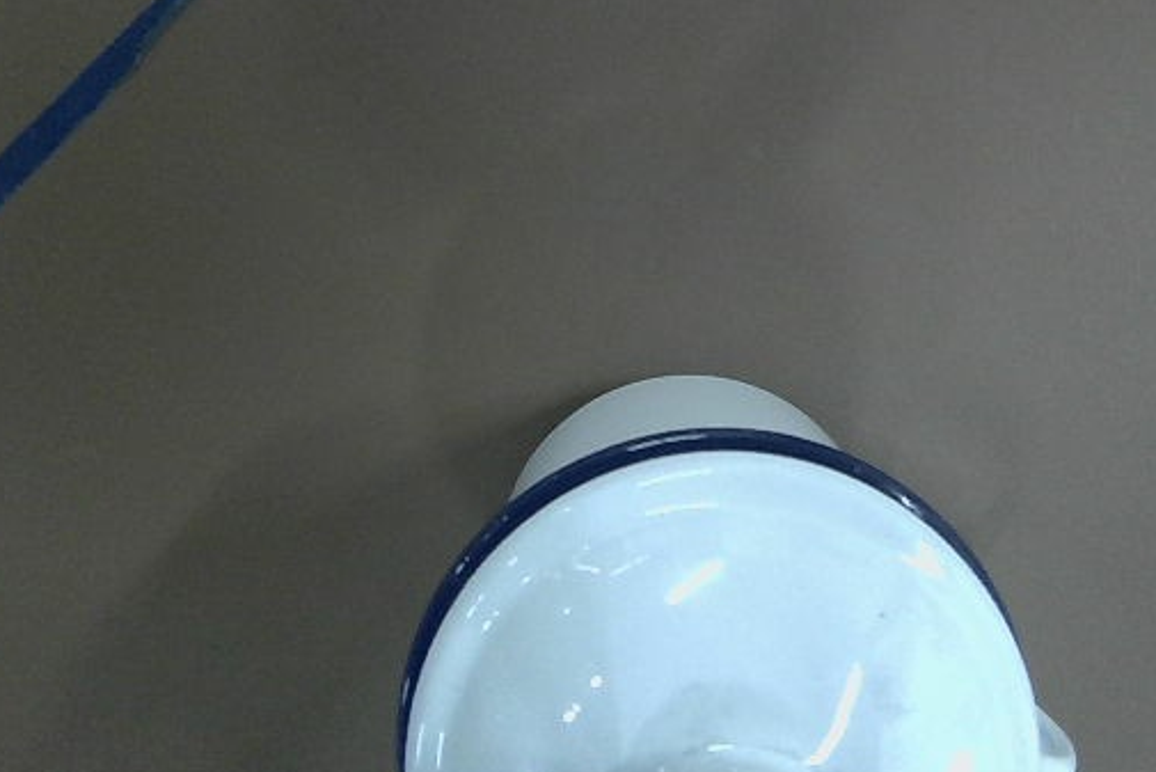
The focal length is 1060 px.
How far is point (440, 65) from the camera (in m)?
0.288
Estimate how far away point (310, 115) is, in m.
0.287
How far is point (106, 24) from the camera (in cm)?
28.6
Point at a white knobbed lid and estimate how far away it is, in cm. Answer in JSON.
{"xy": [710, 642], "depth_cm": 16.9}
